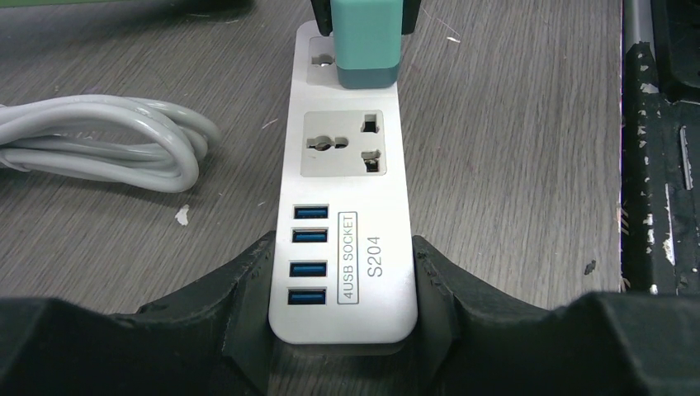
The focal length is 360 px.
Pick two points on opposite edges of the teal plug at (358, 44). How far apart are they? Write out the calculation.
Real size ≈ 2.6 cm
Edges: (334, 44), (399, 44)
Apparent size = 399 − 334 = 65 px
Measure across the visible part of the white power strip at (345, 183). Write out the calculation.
Real size ≈ 4.7 cm
Edges: (281, 183), (405, 183)
Apparent size = 405 − 281 = 124 px
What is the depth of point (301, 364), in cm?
13.5
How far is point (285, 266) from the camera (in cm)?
12.2
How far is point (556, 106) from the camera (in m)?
0.190
